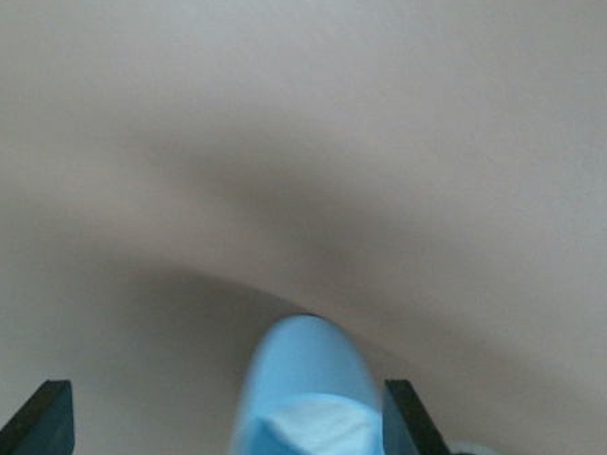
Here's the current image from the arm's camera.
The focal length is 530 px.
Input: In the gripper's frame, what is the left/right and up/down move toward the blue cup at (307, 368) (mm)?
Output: 34 millimetres right, 40 millimetres down
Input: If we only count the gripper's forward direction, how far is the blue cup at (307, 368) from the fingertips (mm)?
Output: 107 millimetres
